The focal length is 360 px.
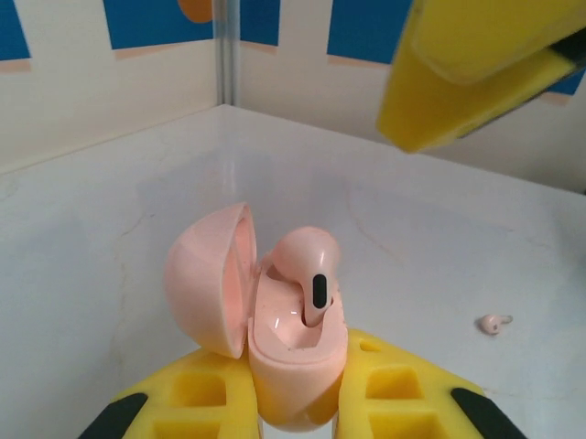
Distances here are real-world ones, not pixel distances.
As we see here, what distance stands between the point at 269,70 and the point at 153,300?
619 mm

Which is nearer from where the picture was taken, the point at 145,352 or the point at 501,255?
the point at 145,352

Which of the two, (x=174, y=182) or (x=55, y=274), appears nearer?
(x=55, y=274)

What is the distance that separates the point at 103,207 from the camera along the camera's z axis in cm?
41.9

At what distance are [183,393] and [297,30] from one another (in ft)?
2.50

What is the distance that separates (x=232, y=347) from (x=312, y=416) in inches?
0.84

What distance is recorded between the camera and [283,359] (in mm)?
65

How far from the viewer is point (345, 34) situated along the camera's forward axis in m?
0.67

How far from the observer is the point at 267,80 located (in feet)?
2.60

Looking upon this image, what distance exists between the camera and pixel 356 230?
417 mm

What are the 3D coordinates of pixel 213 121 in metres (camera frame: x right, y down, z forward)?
(-0.156, -0.191, 0.702)

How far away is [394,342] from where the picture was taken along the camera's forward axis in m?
0.28

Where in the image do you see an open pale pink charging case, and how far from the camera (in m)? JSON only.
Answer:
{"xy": [295, 351], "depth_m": 0.067}

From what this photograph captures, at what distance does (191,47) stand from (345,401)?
31.26 inches

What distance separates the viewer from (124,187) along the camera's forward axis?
462mm

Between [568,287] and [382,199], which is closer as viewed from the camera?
[568,287]

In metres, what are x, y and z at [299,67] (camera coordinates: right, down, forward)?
(0.013, -0.314, 0.742)

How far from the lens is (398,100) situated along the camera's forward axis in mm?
106
